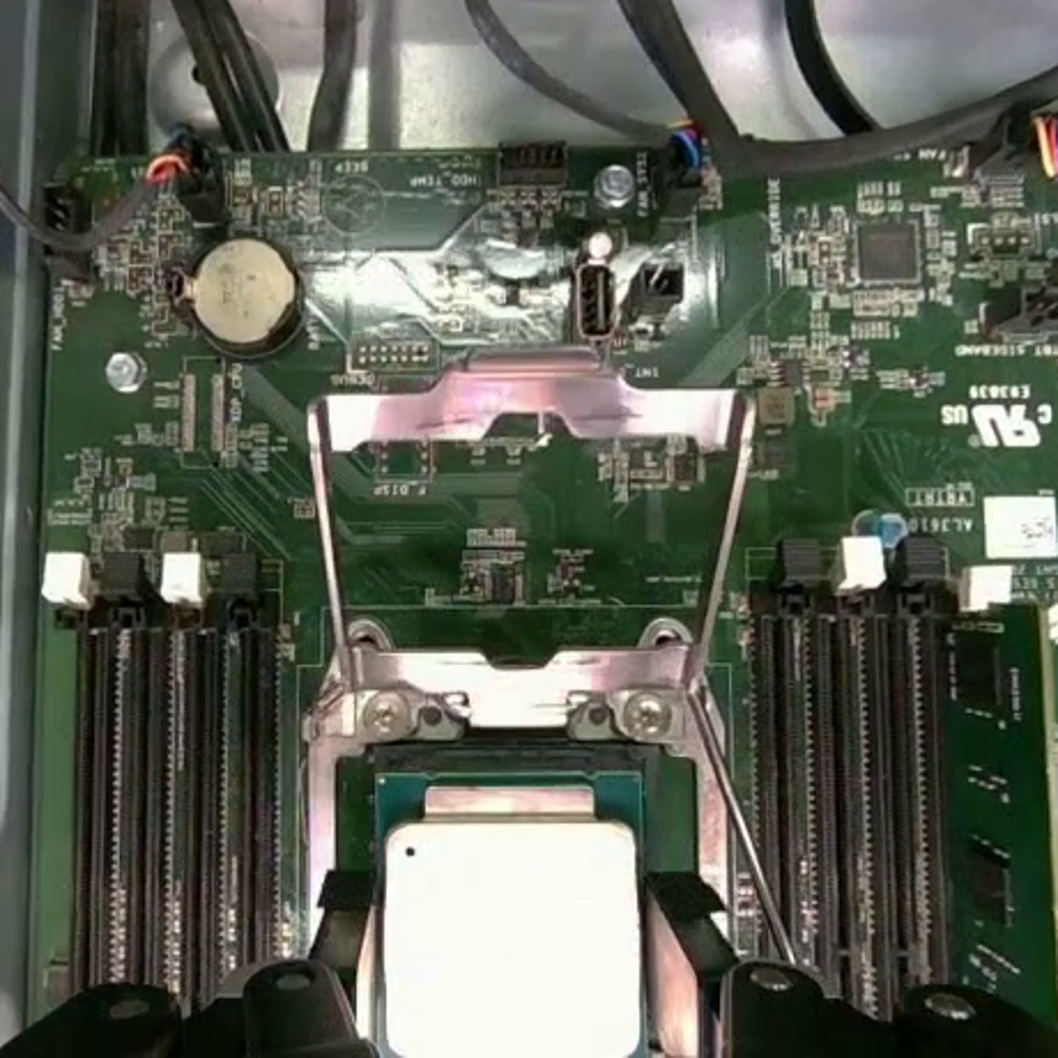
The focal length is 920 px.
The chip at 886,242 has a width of 12mm.
